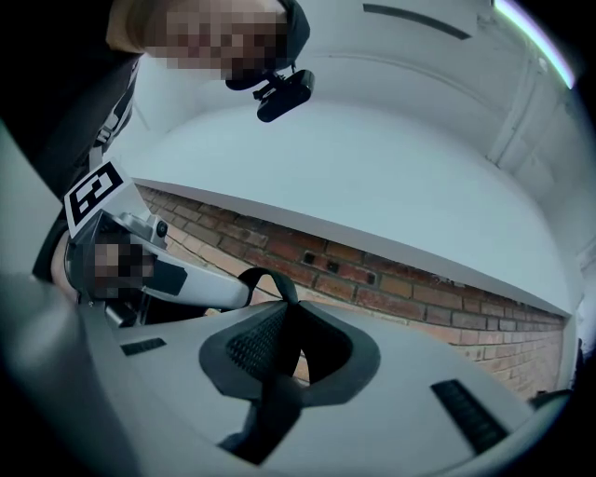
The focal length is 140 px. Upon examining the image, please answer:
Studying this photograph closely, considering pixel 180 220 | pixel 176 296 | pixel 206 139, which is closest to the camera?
pixel 176 296

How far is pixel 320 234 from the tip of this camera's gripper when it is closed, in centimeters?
30.2

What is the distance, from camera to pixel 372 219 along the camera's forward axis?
1.026 feet

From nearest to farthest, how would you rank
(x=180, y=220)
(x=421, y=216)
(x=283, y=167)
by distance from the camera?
1. (x=421, y=216)
2. (x=283, y=167)
3. (x=180, y=220)

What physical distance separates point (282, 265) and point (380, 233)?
0.921 ft

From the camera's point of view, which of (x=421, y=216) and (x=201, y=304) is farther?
(x=421, y=216)

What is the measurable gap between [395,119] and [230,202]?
1094 millimetres

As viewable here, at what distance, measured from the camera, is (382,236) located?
0.288 metres

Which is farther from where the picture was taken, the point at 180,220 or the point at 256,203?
the point at 180,220

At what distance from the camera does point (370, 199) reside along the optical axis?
34.3 centimetres

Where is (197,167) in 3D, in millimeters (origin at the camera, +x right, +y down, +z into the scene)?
(-436, -310, 528)

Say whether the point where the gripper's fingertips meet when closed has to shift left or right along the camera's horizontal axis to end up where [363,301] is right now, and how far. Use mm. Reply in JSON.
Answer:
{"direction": "right", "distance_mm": 195}

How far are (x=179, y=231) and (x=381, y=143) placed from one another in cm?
97.4

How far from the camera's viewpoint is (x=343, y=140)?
1.695 ft

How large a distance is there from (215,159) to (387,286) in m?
0.806

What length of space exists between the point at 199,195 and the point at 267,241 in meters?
0.338

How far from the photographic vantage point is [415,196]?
0.340 metres

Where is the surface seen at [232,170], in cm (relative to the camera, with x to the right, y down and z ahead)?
(-22.9, -24.2, 46.8)

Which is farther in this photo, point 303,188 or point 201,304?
point 303,188

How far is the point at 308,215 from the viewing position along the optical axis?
13.16 inches

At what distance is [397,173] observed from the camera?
15.47 inches

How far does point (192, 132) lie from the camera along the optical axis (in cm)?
90.1

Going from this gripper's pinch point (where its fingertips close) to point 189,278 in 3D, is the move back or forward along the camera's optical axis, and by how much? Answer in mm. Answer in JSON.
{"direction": "back", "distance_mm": 28}

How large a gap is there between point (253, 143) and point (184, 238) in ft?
1.705

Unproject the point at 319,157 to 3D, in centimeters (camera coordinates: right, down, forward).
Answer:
(8.7, -27.3, 45.4)

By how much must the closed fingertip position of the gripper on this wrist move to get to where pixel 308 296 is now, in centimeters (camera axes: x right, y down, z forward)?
(4.5, 11.3, 26.3)

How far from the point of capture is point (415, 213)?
12.22 inches
